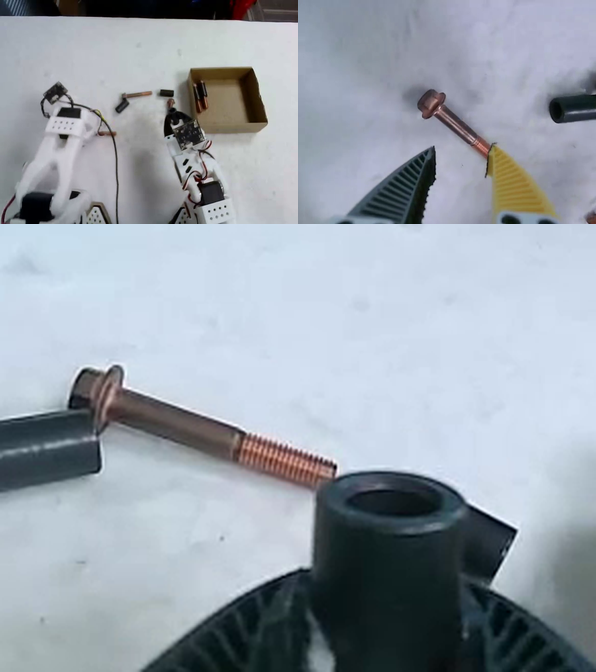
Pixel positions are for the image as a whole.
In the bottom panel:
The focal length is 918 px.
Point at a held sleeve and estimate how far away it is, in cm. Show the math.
Location: (392, 568)
Edge pixels: (319, 622), (461, 631)
Apparent size = √((461 - 319)² + (631 - 622)²) = 142 px
True size ≈ 2.0 cm
Depth = focal length × true size / apparent size = 918 × 2.0 / 142 = 12.9 cm
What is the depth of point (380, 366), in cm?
31.6
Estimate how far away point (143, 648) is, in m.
0.224
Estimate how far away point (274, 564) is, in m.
0.251
